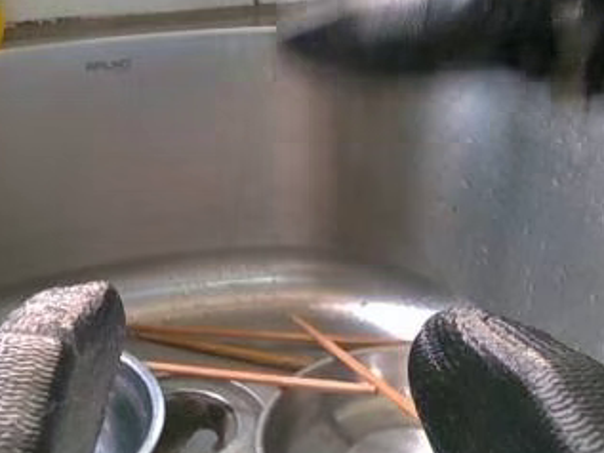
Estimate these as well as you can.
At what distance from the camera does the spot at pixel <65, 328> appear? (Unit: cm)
About 8 cm.
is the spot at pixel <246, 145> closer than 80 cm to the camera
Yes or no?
Yes.
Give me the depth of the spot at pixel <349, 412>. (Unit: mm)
About 449 mm.
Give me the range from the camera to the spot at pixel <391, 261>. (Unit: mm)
About 538 mm.
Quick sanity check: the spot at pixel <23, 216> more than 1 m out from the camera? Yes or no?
No.
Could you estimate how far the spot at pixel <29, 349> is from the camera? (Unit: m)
About 0.07 m.
